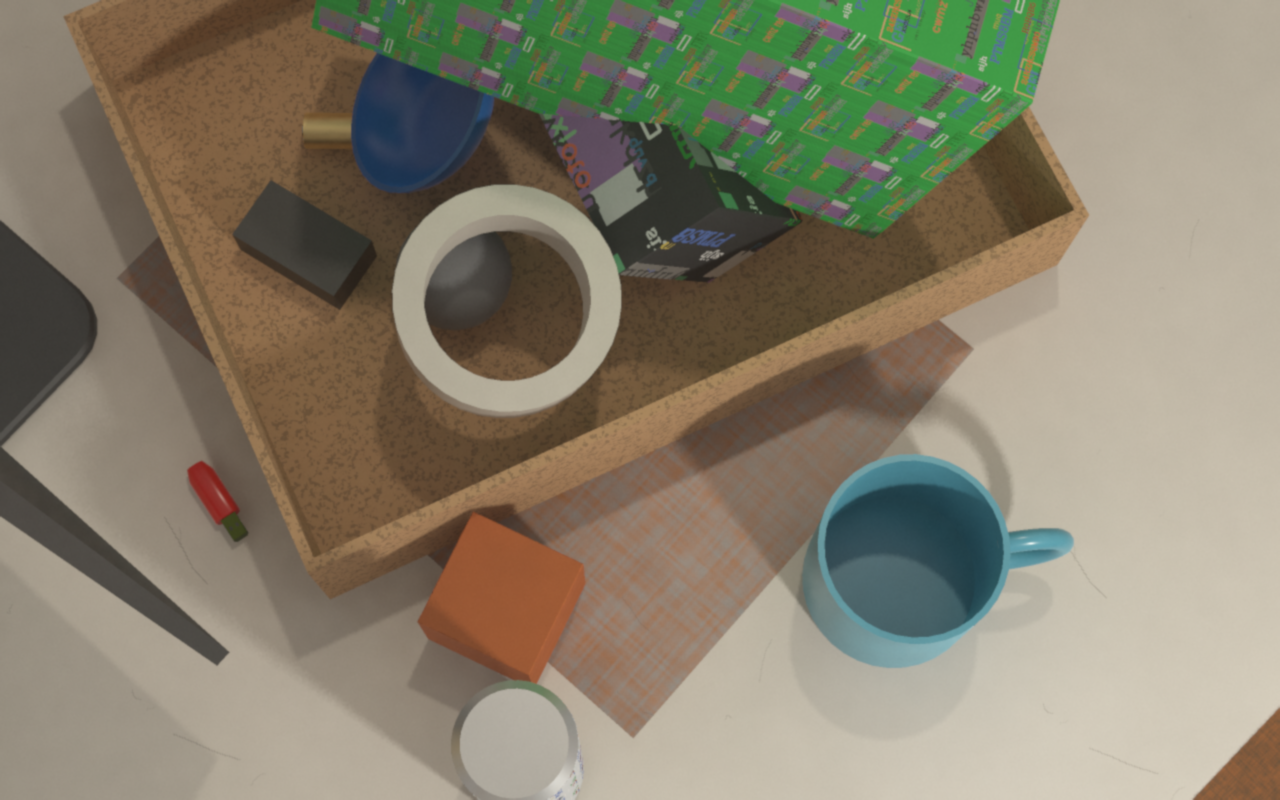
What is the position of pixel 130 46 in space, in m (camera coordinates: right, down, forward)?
(-0.256, -0.178, 1.054)

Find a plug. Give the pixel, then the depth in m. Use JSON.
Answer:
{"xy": [216, 499], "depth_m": 1.016}

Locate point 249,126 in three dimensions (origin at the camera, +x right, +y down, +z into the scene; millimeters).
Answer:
(-200, -140, 1072)

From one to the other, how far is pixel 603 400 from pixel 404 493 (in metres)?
0.108

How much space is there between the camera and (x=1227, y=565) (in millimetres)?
1022

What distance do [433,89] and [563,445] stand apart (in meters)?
0.209

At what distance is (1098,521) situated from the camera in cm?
102.7

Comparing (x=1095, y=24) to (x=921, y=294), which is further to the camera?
(x=1095, y=24)

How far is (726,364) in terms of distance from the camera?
41.04 inches

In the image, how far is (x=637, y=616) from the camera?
101.3cm

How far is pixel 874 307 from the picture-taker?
0.975 m

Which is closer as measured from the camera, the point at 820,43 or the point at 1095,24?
the point at 820,43

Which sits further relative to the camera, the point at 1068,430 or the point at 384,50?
the point at 1068,430

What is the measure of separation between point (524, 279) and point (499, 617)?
0.187 m

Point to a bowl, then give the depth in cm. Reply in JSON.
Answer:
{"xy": [414, 126], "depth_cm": 104.9}

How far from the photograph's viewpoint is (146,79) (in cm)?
107.8

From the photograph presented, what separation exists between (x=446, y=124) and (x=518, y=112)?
0.054 metres

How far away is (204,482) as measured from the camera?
1.018m

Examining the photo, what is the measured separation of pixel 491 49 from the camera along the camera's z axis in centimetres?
93.8
